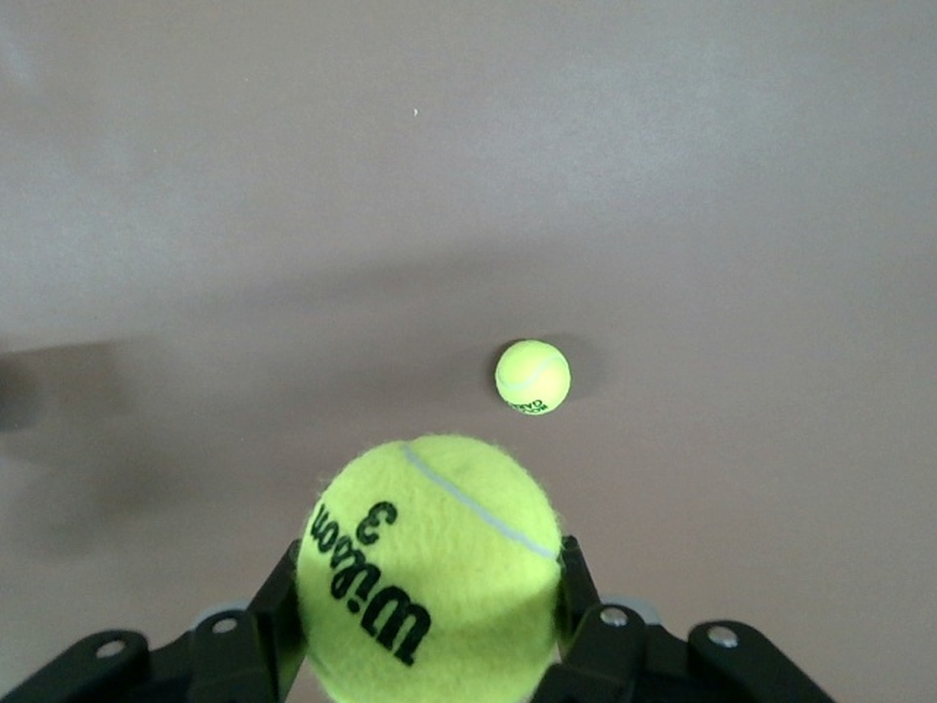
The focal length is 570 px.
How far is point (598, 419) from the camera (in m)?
0.565
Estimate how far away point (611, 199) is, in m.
0.508
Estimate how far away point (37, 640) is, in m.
0.692
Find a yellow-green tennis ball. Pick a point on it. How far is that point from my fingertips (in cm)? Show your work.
Where the fingertips would meet: pixel (434, 560), depth: about 16.4 cm
Yellow-green tennis ball: pixel (532, 374), depth: about 50.0 cm
Ahead = object depth - fingertip depth = 50.0 - 16.4 = 33.6 cm
Right of the fingertips: about 6.4 cm
Down from the fingertips: about -4.2 cm
Straight-line distance = sqrt(ahead^2 + right^2 + down^2) = sqrt(33.6^2 + 6.4^2 + (-4.2)^2) = 34.5 cm
